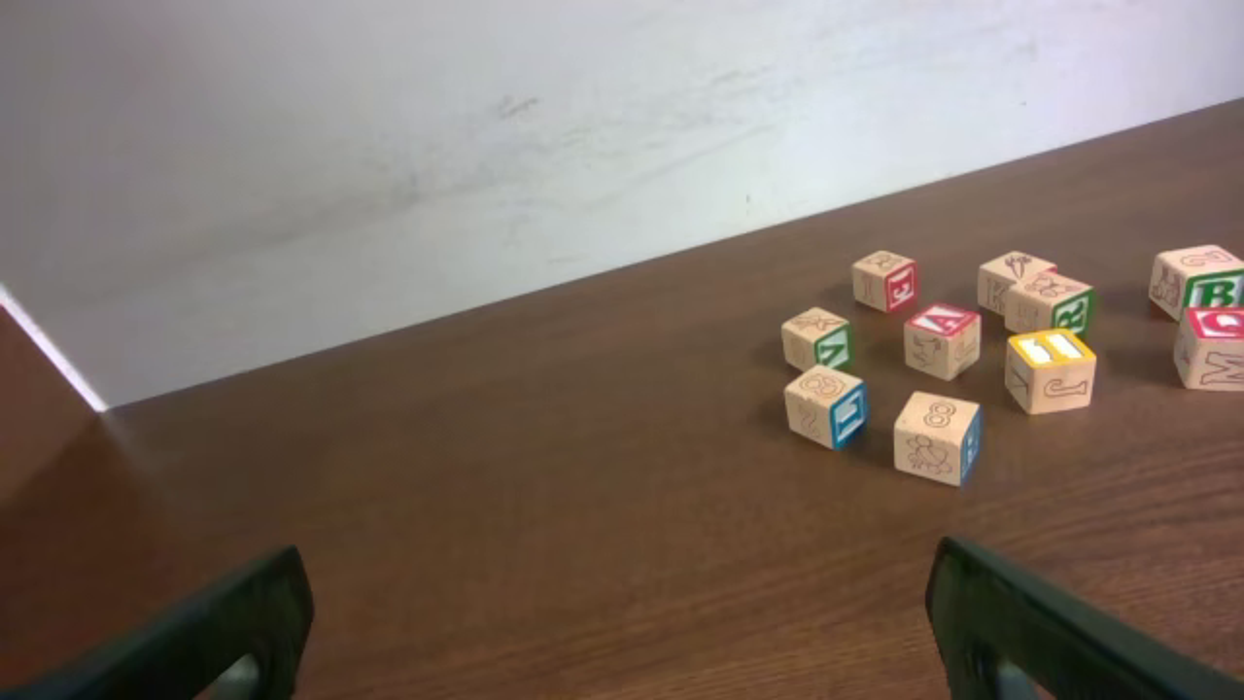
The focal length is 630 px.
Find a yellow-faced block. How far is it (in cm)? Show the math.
Pixel: (1050, 370)
Edge pixels: (1050, 331), (1050, 411)
Span in pixels = 411 − 331 = 80 px
Actual span ≈ 4.1 cm
Distance from the camera = focal length × actual span ÷ span in pixels = 630 × 4.1 ÷ 80 = 32.3 cm
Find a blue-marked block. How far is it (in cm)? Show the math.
Pixel: (937, 438)
Edge pixels: (895, 429), (979, 447)
Span in pixels = √((979 − 895)² + (447 − 429)²) = 86 px
Actual span ≈ 4.0 cm
Distance from the camera = focal length × actual span ÷ span in pixels = 630 × 4.0 ÷ 86 = 29.3 cm
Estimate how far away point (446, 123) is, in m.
0.544
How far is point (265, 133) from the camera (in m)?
0.533
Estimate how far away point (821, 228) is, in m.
0.582
